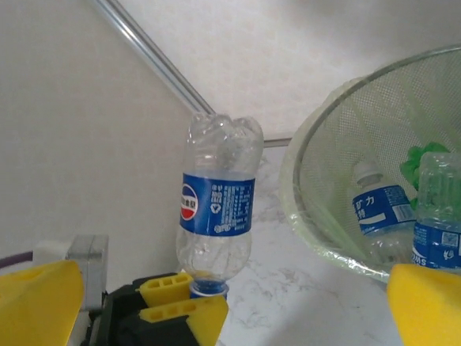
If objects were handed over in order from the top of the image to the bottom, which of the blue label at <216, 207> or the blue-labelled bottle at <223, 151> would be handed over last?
The blue label.
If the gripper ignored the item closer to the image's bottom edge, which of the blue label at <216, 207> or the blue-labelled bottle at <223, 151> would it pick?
The blue-labelled bottle.
